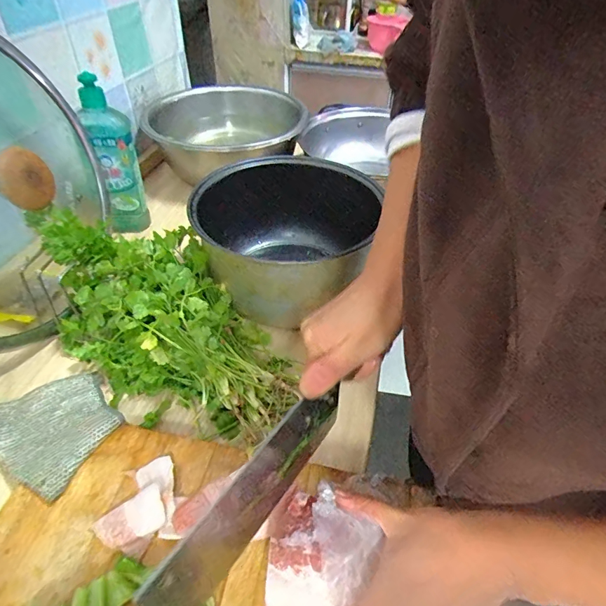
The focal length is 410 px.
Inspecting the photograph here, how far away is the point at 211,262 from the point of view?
471 millimetres

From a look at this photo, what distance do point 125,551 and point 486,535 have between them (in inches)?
10.02

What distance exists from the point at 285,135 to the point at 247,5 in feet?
3.645

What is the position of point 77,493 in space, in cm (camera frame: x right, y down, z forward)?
(-18.6, 15.7, 34.1)

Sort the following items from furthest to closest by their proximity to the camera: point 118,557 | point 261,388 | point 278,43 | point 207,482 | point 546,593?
point 278,43
point 261,388
point 207,482
point 118,557
point 546,593

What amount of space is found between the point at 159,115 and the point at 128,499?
2.134 feet

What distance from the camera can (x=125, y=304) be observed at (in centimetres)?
44.5

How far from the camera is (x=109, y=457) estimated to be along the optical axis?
14.37 inches

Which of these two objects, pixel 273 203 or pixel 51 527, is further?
pixel 273 203

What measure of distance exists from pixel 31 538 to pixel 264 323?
289 millimetres

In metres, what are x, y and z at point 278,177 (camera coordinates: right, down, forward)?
(-0.036, -0.179, 0.588)

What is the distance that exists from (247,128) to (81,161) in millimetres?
303

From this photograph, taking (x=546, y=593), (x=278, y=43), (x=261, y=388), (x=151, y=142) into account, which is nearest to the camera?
(x=546, y=593)

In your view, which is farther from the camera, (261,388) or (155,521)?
(261,388)

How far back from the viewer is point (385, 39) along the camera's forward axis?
1.509m

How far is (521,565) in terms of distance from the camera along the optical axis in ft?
0.800

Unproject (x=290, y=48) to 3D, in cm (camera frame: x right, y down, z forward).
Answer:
(-4.5, -92.2, 149.5)

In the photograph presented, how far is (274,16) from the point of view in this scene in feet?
4.721

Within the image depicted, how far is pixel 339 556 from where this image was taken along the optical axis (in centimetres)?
26.6

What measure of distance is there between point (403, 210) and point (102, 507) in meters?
0.337

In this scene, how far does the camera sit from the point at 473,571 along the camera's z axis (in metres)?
0.246

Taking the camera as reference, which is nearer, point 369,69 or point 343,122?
point 343,122

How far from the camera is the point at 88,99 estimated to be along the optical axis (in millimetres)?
531
